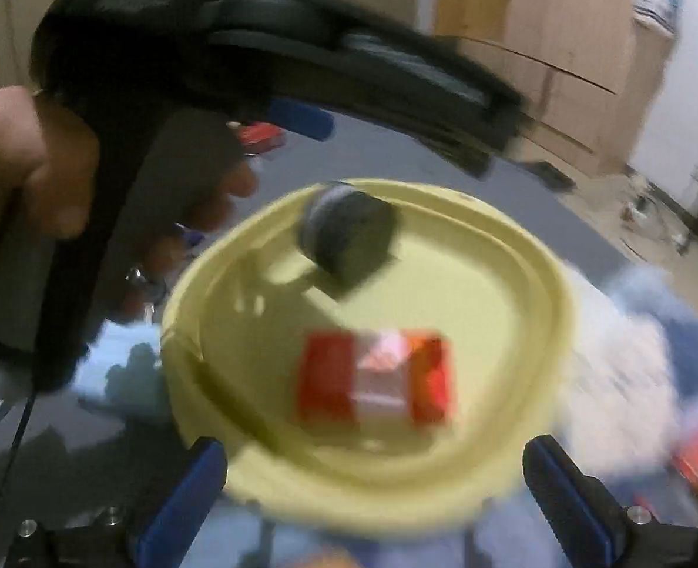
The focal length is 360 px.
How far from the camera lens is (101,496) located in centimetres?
21.2

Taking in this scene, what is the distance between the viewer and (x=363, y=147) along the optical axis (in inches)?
24.46

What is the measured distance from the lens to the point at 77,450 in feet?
0.781

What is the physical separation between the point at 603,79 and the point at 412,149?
1.370 meters

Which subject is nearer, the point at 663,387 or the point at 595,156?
the point at 663,387

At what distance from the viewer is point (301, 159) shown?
0.593 meters

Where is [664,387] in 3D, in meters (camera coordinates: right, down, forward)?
(0.326, 0.095, 0.265)

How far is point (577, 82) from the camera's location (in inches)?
51.46

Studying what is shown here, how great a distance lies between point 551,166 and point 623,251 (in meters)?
0.668

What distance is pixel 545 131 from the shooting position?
5.261ft

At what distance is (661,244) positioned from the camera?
1249 mm

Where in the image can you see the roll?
(346, 233)

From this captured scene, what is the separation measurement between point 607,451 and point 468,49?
89.55 inches

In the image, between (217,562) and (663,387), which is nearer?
(217,562)

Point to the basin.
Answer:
[546, 297]

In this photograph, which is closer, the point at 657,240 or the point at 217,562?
the point at 217,562

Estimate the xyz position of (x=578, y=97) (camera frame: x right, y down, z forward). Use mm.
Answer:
(1058, -935, 1346)

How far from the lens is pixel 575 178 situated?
1555mm

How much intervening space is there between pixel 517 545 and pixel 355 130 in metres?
0.690

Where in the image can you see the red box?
[376, 380]
